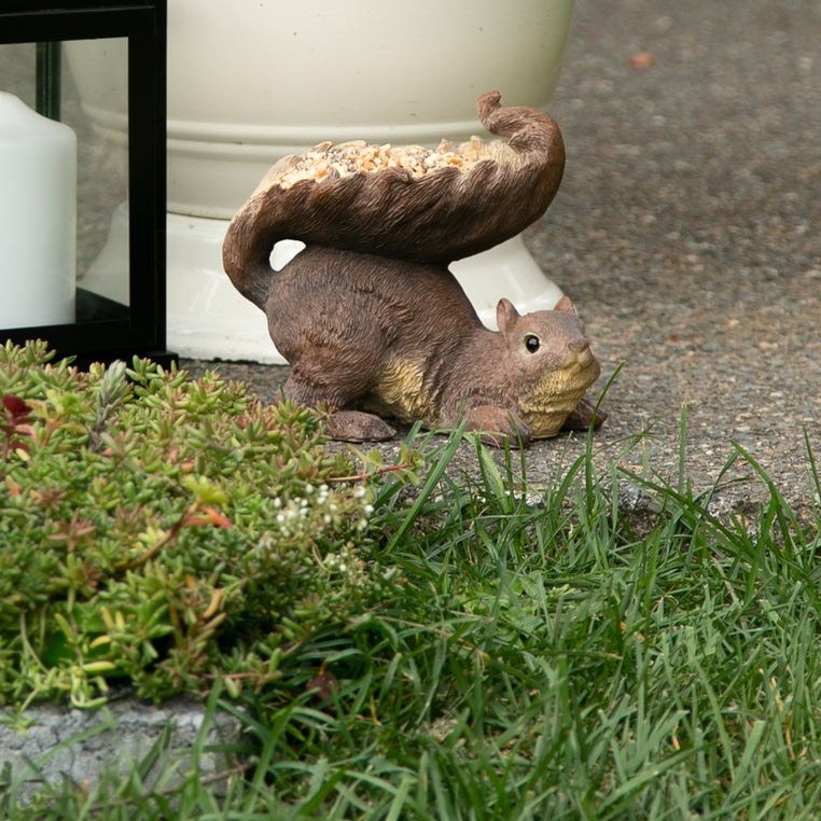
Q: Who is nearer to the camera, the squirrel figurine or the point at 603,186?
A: squirrel figurine
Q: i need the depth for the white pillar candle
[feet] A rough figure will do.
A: 5
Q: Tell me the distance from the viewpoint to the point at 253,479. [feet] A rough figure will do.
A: 4
